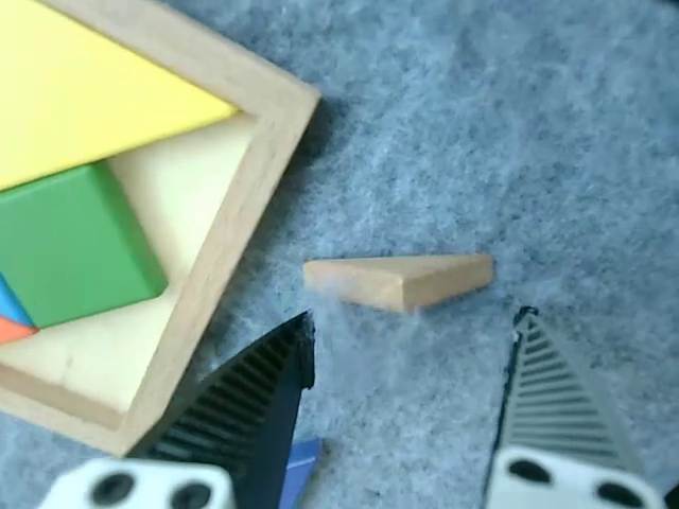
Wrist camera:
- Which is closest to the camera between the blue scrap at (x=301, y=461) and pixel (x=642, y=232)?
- Of the blue scrap at (x=301, y=461) and pixel (x=642, y=232), nearest the camera position is pixel (x=642, y=232).
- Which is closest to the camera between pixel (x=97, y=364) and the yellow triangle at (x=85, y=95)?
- Of pixel (x=97, y=364) and the yellow triangle at (x=85, y=95), nearest the camera position is the yellow triangle at (x=85, y=95).
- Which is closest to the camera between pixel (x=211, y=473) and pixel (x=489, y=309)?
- Of pixel (x=211, y=473) and pixel (x=489, y=309), nearest the camera position is pixel (x=211, y=473).
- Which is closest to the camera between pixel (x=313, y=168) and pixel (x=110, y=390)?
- Of pixel (x=313, y=168) and pixel (x=110, y=390), nearest the camera position is pixel (x=313, y=168).
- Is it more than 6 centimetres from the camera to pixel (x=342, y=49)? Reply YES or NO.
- YES.
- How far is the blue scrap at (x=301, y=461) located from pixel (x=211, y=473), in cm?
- Measured in 3D, the distance from the blue scrap at (x=301, y=461) to pixel (x=211, y=473) is 7.2 centimetres.
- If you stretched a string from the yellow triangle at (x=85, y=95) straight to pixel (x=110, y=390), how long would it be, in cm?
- The distance from the yellow triangle at (x=85, y=95) to pixel (x=110, y=390) is 8.4 centimetres.
